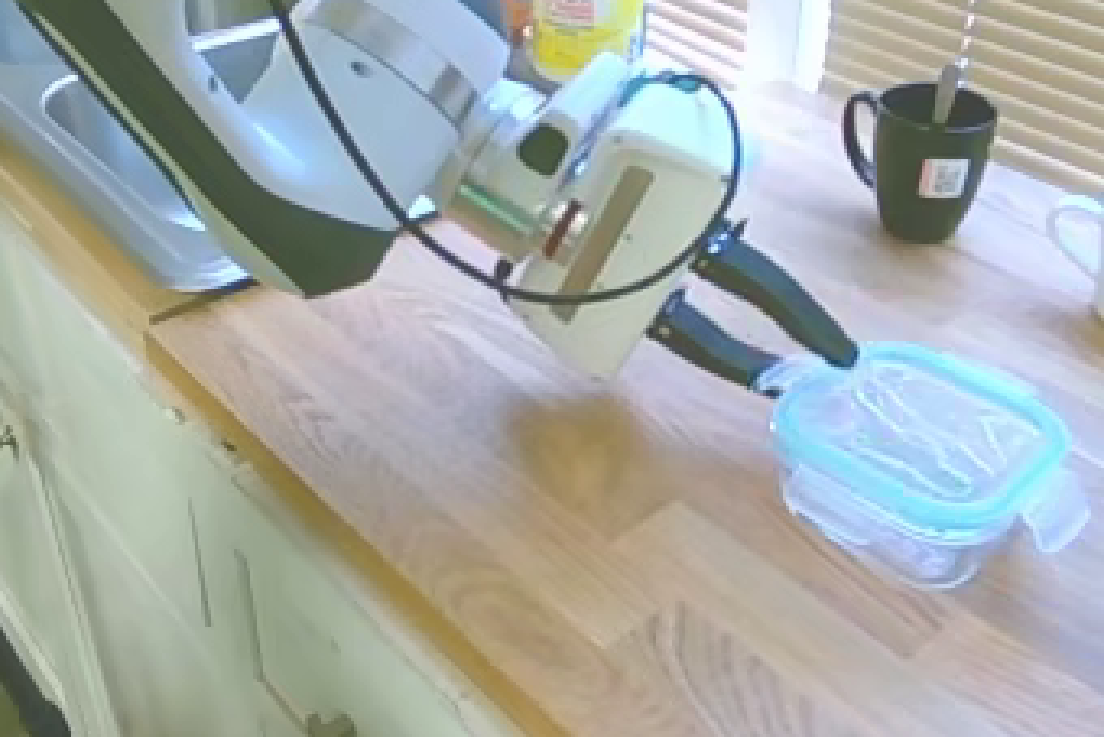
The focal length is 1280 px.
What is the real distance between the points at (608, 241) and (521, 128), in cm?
7.7
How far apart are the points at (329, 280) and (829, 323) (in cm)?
26.5
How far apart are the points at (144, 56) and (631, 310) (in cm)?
32.2
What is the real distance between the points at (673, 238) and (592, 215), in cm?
4.8
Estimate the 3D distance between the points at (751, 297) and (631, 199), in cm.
8.2
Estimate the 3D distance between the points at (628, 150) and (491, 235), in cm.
9.8
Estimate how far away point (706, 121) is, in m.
0.636
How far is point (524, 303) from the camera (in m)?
0.752
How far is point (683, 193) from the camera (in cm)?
63.9
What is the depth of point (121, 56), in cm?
47.8
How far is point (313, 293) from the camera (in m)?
0.603
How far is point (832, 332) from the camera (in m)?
0.672
